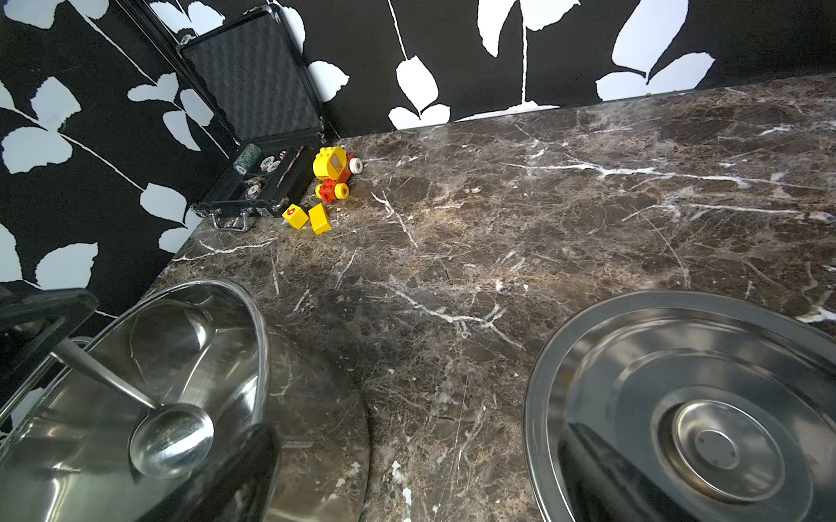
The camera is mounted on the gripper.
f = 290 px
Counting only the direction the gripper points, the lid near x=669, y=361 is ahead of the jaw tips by 13.0 centimeters.
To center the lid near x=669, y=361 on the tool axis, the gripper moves 21.8 centimeters right and 9.1 centimeters down.
